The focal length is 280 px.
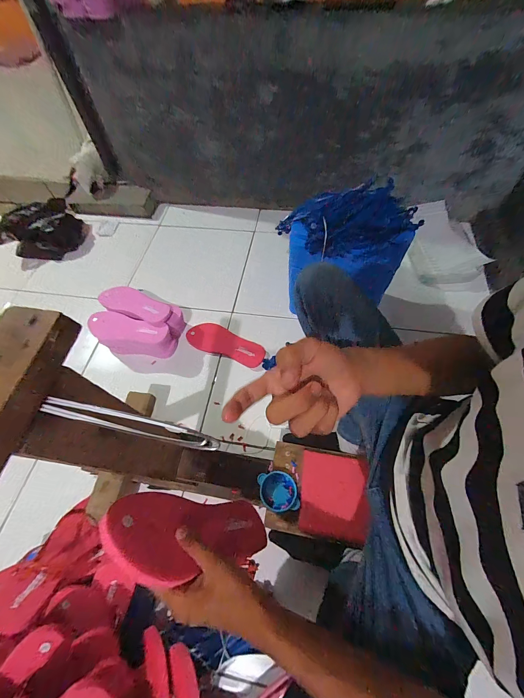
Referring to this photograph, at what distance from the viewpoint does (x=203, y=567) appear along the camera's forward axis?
12.06 inches

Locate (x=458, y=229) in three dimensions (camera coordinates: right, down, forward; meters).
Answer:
(0.664, -0.403, 0.952)

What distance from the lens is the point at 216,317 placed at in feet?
2.923

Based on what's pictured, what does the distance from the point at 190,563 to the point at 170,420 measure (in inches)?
18.22

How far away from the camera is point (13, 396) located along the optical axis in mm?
207

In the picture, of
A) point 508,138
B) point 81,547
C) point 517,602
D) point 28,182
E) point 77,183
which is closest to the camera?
point 517,602

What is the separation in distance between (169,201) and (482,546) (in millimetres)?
1338

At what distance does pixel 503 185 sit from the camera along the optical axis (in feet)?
2.865

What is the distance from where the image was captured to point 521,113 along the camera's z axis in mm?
712

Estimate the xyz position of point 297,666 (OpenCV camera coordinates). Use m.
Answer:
(0.034, 0.304, 0.270)

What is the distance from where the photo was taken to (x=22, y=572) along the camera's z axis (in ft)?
1.583

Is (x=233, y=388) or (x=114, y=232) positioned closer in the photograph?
(x=233, y=388)

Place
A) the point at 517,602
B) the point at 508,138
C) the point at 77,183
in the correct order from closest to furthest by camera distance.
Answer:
the point at 517,602 < the point at 508,138 < the point at 77,183

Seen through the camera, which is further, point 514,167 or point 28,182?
point 28,182

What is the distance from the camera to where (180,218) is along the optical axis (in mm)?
1158

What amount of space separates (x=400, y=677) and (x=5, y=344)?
18.20 inches

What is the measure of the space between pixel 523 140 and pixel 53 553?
4.827ft

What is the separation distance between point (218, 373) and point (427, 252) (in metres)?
0.801

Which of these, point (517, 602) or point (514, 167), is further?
point (514, 167)

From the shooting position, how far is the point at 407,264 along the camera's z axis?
912 millimetres

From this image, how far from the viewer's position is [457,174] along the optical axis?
864 mm

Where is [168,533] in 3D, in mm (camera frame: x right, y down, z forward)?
(-106, 211, 321)

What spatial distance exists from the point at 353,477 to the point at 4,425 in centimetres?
55.1
